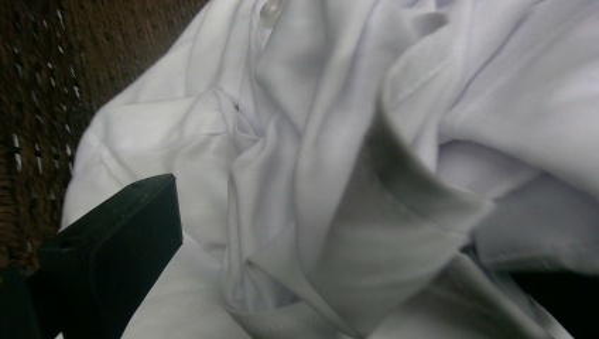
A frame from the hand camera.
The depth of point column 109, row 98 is 18.8 cm.
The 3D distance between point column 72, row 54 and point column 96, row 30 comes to 2.1 cm.
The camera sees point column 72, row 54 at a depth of 19.0 cm.
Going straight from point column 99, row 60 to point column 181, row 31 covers 5.4 cm.
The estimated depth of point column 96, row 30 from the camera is 19.3 cm.
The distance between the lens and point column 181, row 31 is 19.2 cm.
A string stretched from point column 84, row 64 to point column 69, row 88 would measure 1.8 cm.
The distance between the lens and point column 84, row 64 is 19.0 cm.
